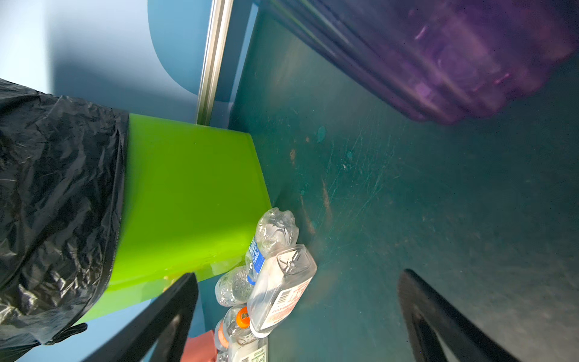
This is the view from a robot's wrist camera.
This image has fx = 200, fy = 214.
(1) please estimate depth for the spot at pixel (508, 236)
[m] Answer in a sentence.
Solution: The spot at pixel (508, 236) lies at roughly 0.130 metres from the camera.
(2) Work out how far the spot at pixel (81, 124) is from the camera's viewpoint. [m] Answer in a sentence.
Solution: The distance between the lens and the spot at pixel (81, 124) is 0.272 metres.
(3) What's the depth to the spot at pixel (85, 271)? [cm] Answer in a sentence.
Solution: From the viewpoint of this photo, the spot at pixel (85, 271) is 21.0 centimetres away.
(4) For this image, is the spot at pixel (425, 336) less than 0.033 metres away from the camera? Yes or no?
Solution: No
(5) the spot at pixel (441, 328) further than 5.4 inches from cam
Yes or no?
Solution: No
